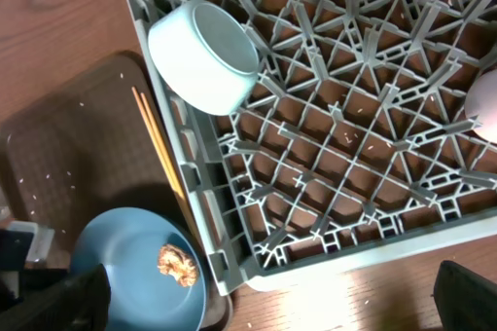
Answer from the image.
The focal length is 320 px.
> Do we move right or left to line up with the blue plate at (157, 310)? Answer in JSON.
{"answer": "left"}
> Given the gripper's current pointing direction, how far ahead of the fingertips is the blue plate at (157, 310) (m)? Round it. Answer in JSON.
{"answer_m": 0.25}
